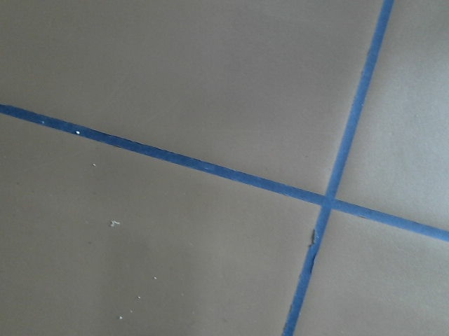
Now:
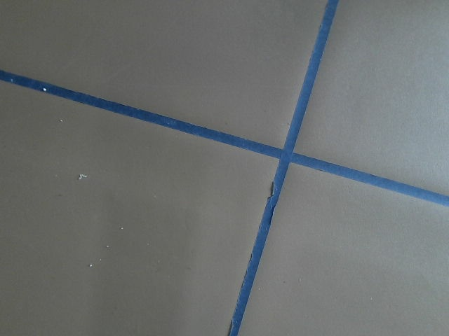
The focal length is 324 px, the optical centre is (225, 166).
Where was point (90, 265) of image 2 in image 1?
[120, 317]
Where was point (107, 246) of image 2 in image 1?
[140, 297]
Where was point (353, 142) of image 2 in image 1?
[396, 189]
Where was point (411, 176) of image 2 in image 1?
out of view
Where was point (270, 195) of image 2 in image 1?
[311, 243]
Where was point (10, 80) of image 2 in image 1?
[41, 122]
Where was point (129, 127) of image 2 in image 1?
[165, 171]
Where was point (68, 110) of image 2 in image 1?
[101, 153]
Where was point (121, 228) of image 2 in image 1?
[155, 277]
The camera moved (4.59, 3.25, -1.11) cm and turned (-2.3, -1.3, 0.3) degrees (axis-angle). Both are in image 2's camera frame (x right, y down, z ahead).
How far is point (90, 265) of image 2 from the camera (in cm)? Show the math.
Same point in image 1: (120, 317)
Lens distortion: small
Corrected for the turn = (120, 317) rotated by (2.3, 1.3, -0.3) degrees = (131, 301)
Disparity in x = 131 − 90 = 41 px
Pixels from centre = 131 − 225 = -94 px
Depth = (focal length × move right − pixels from centre × move ahead) ÷ disparity = (324 × 4.59 − (-94) × (-1.11)) ÷ 41 = (1487.16 − 104.34) ÷ 41 = 1382.82 ÷ 41 = 33.7 cm
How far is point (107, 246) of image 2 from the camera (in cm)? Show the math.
Same point in image 1: (140, 297)
Lens distortion: small
Corrected for the turn = (140, 297) rotated by (2.3, 1.3, -0.3) degrees = (150, 282)
Disparity in x = 150 − 107 = 43 px
Pixels from centre = 150 − 225 = -75 px
Depth = (focal length × move right − pixels from centre × move ahead) ÷ disparity = (324 × 4.59 − (-75) × (-1.11)) ÷ 43 = (1487.16 − 83.25) ÷ 43 = 1403.91 ÷ 43 = 32.6 cm
